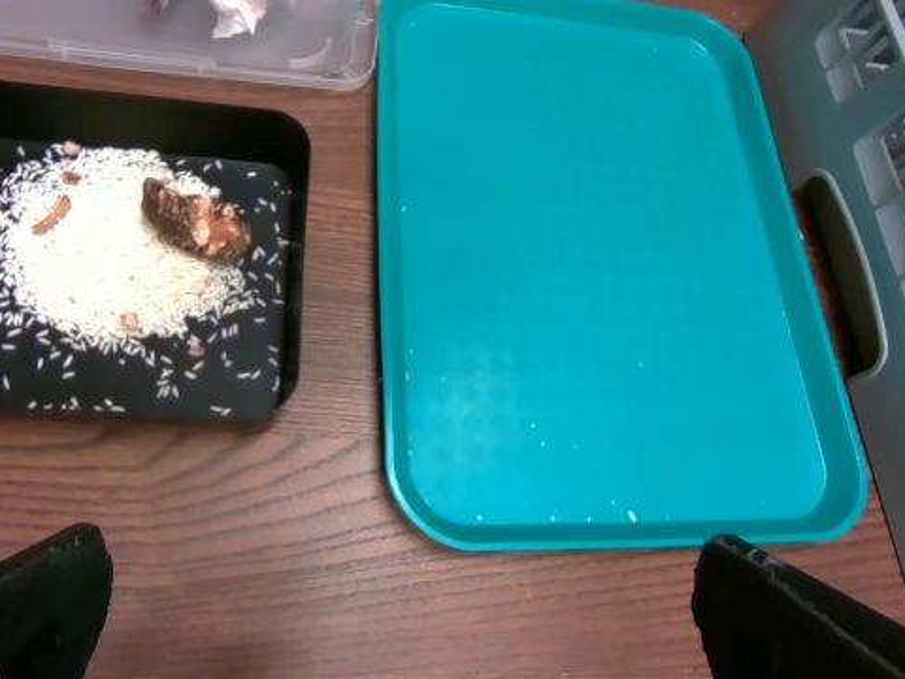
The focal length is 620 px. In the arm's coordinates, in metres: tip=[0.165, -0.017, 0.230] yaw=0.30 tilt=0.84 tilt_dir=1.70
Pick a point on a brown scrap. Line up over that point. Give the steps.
Brown scrap: pixel (200, 225)
Where the gripper would land: (312, 569)
Gap right in the image ≈ -0.076 m
Gap up in the image ≈ 0.183 m
Image right, in the arm's axes = (cos(yaw), sin(yaw)) = (cos(0.30), sin(0.30)) = (0.955, 0.296)
Image up, in the arm's axes = (-sin(yaw), cos(yaw)) = (-0.296, 0.955)
Move = gap right · image right + gap up · image up = -0.076 · (0.955, 0.296) + 0.183 · (-0.296, 0.955) = (-0.127, 0.152) m
Goal = tip + move = (0.165, -0.017) + (-0.127, 0.152) = (0.038, 0.135) m
Distance to move = √((-0.127)² + 0.152²) = 0.198 m
Lined up before the move (within 0.02 m)? 0.198 ≥ 0.02, so no
